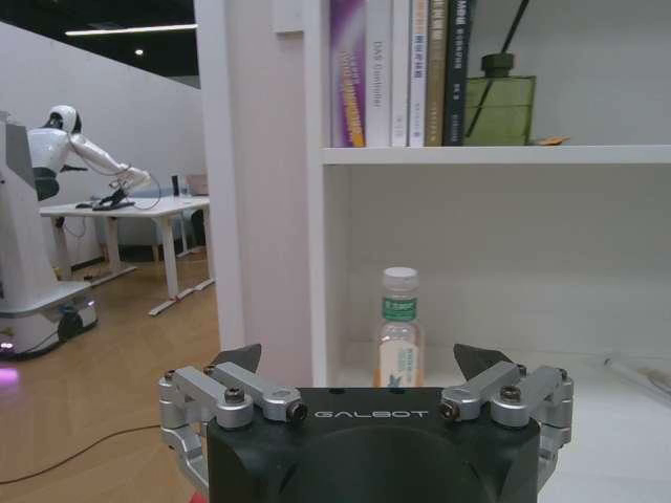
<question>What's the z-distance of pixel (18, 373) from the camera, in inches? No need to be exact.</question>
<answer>Somewhere near 84 in.</answer>
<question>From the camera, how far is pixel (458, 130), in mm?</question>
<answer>Approximately 490 mm.</answer>
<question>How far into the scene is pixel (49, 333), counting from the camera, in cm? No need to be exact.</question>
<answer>Roughly 238 cm from the viewpoint.</answer>
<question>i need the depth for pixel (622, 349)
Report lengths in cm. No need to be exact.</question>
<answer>About 70 cm from the camera.</answer>
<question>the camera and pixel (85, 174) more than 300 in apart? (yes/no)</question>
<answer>No</answer>
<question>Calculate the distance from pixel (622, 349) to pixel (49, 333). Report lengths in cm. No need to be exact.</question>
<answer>Close to 274 cm.</answer>
